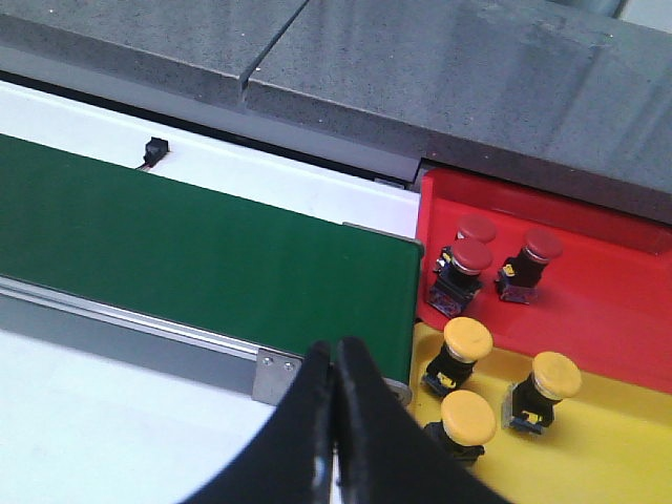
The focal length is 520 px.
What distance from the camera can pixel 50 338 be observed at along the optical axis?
42.3 centimetres

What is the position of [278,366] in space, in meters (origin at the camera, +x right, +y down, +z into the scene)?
(-0.039, 0.092, 0.375)

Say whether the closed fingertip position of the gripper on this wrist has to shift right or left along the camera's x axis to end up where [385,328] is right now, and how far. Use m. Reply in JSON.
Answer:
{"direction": "right", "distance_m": 0.038}

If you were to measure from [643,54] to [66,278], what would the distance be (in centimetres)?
96.2

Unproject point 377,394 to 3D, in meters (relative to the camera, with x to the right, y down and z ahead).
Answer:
(0.008, 0.026, 0.088)

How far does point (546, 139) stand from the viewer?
1.991ft

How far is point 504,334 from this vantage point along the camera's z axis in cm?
50.2

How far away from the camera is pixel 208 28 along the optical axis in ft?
2.173

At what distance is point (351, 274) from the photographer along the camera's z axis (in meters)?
0.433

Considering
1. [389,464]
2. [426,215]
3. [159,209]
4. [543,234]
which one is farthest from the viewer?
[426,215]

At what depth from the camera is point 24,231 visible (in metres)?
0.408

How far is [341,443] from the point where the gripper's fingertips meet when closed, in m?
0.025

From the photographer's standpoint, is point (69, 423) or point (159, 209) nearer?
point (69, 423)

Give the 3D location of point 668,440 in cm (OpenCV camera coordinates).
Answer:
(28.8, 17.2, 44.6)

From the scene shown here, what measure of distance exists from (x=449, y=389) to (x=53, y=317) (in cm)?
33.3

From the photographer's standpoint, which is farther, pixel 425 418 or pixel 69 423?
pixel 425 418

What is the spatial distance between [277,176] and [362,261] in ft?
0.729

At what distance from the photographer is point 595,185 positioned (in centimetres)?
58.0

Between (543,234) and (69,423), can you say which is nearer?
(69,423)

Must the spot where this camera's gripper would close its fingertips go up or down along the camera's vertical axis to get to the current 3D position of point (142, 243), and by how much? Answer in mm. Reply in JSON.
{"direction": "up", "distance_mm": 29}

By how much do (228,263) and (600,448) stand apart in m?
0.342

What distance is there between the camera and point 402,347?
15.36 inches

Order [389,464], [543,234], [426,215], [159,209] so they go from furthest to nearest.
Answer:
[426,215], [543,234], [159,209], [389,464]

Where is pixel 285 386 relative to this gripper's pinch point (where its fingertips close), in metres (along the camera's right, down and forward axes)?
(-0.039, 0.079, 0.275)

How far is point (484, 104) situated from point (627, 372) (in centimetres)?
34.9

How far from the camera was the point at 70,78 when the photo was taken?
2.134 ft

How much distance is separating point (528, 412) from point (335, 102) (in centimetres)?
37.2
